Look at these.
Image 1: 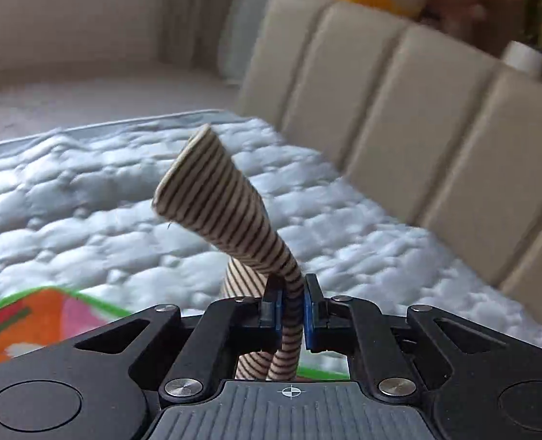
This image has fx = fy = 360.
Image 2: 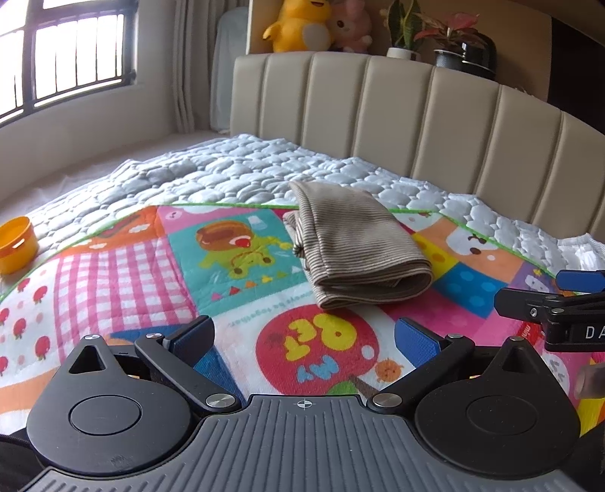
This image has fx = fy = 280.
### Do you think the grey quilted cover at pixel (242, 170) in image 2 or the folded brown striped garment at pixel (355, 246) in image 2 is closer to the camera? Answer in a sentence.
For the grey quilted cover at pixel (242, 170) in image 2 versus the folded brown striped garment at pixel (355, 246) in image 2, closer to the camera is the folded brown striped garment.

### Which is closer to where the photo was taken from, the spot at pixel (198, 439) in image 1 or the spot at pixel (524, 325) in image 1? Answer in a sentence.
For the spot at pixel (198, 439) in image 1 versus the spot at pixel (524, 325) in image 1, closer to the camera is the spot at pixel (198, 439) in image 1.

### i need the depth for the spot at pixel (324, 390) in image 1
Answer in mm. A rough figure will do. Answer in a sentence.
Looking through the camera, the spot at pixel (324, 390) in image 1 is about 63 mm away.

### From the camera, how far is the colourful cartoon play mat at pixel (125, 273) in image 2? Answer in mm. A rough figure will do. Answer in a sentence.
The photo places the colourful cartoon play mat at pixel (125, 273) in image 2 at a depth of 330 mm.

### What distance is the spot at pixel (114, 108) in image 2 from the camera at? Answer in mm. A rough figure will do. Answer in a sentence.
The distance from the camera to the spot at pixel (114, 108) in image 2 comes out to 1194 mm.

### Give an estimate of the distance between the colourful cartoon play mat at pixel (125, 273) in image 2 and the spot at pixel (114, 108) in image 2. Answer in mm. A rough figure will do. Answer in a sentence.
distance from the colourful cartoon play mat at pixel (125, 273) in image 2 to the spot at pixel (114, 108) in image 2 is roughly 1463 mm

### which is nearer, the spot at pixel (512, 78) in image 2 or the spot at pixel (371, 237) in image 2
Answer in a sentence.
Of the spot at pixel (512, 78) in image 2 and the spot at pixel (371, 237) in image 2, the camera is closer to the spot at pixel (371, 237) in image 2.

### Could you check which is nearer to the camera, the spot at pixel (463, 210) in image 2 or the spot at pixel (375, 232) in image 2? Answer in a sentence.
Between the spot at pixel (463, 210) in image 2 and the spot at pixel (375, 232) in image 2, the one closer to the camera is the spot at pixel (375, 232) in image 2.

